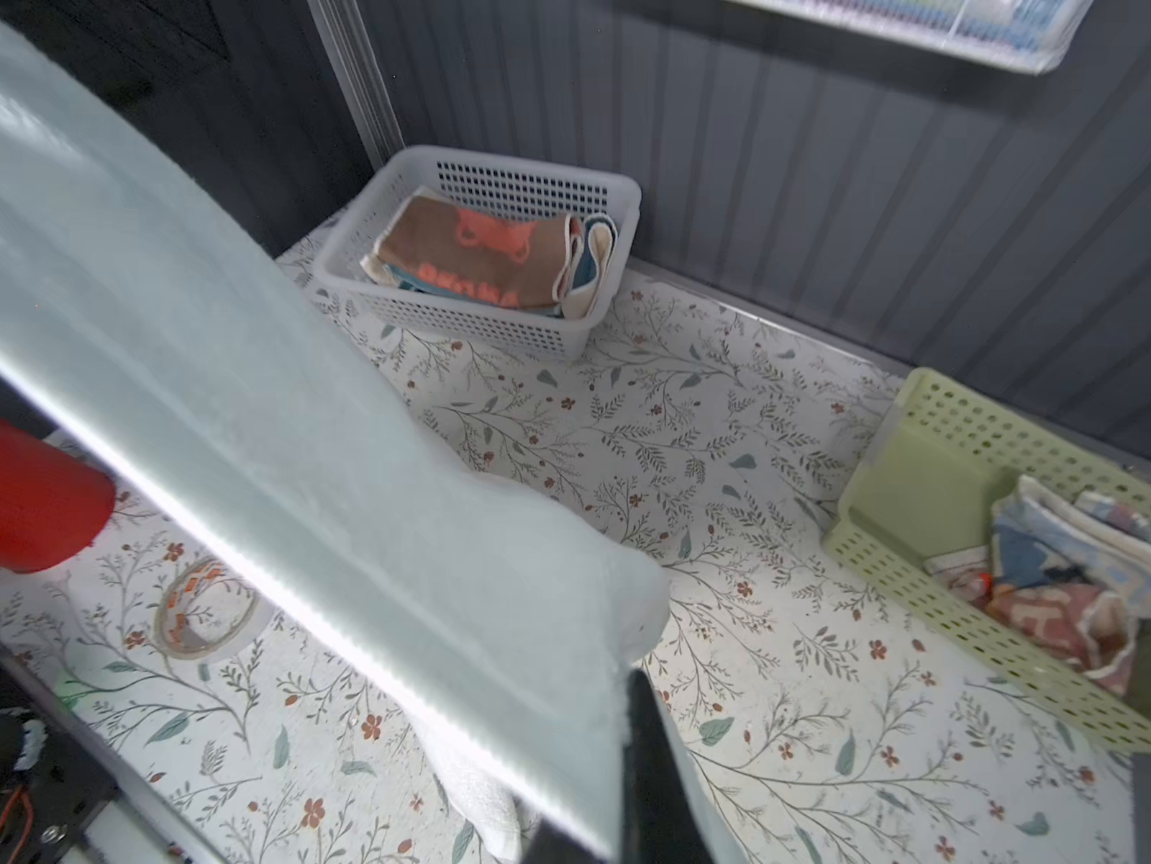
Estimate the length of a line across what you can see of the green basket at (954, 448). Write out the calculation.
Actual span ~ 21.9 cm
Edges: (1007, 677), (1122, 470)
Span in the image = sqrt((1122 - 1007)**2 + (677 - 470)**2) = 237 px
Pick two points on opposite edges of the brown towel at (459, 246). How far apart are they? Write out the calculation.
Actual span ~ 23.9 cm
Edges: (384, 234), (567, 265)
Span in the image = sqrt((567 - 384)**2 + (265 - 234)**2) = 186 px
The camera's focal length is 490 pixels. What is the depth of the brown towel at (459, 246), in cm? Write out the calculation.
Distance from the camera = focal length * actual span / span in the image = 490 * 23.9 / 186 = 63.0 cm
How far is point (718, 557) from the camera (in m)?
0.495
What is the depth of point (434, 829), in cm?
38.2
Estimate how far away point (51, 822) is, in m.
0.373
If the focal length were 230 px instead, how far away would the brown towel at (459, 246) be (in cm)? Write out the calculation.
Distance from the camera = focal length * actual span / span in the image = 230 * 23.9 / 186 = 29.6 cm
